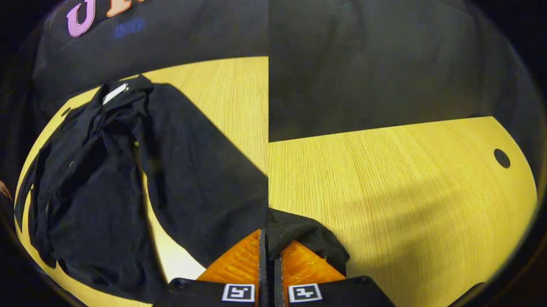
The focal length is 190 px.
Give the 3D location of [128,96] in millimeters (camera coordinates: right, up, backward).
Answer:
(-309, 150, -307)

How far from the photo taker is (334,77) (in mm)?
296

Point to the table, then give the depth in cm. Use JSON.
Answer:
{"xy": [390, 190], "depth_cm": 20.4}

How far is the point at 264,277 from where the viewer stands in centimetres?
7.4

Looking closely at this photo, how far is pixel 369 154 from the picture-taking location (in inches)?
9.58

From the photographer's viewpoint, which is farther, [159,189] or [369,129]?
[369,129]

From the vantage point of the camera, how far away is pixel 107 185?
0.207m

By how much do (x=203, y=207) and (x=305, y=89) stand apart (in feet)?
0.884

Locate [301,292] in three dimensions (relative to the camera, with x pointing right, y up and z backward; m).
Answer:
(0.012, -0.061, -0.056)

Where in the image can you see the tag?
(114, 93)

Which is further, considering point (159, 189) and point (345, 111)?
point (345, 111)

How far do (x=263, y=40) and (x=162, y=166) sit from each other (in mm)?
325

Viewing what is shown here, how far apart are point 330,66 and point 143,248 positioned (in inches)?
16.34

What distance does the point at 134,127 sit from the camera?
256mm

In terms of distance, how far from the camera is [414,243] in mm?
159

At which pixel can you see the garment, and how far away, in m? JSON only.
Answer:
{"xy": [128, 184], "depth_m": 0.217}

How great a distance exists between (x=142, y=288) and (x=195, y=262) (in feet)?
0.296

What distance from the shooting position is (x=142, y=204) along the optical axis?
0.203m

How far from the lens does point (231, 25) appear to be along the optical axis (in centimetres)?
27.6

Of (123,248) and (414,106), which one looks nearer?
(123,248)
